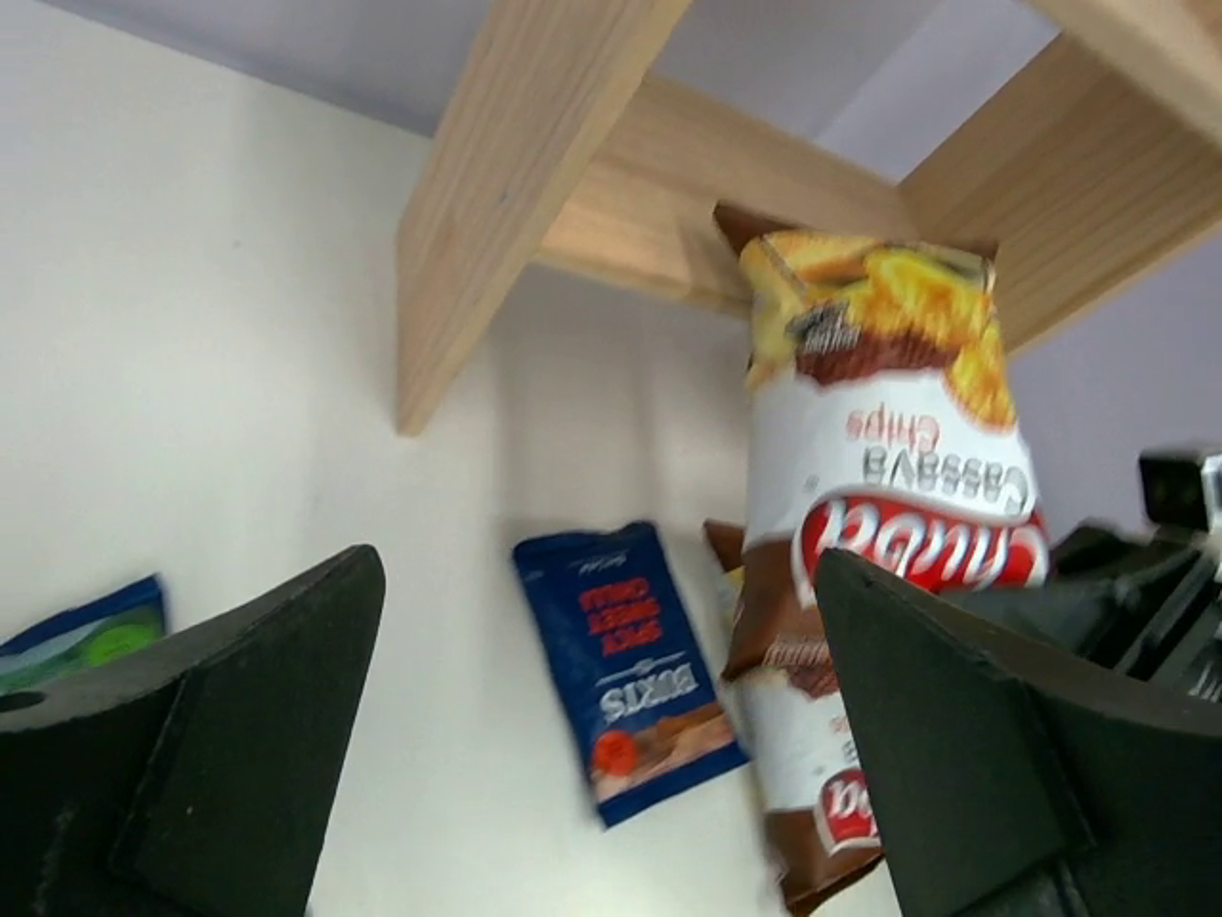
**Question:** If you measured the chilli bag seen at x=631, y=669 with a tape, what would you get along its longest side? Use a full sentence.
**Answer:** Along its longest axis, the chilli bag seen at x=631, y=669 measures 20 cm.

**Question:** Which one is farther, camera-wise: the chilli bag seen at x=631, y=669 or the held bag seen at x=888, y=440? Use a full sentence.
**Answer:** Of the chilli bag seen at x=631, y=669 and the held bag seen at x=888, y=440, the one farther from the camera is the chilli bag.

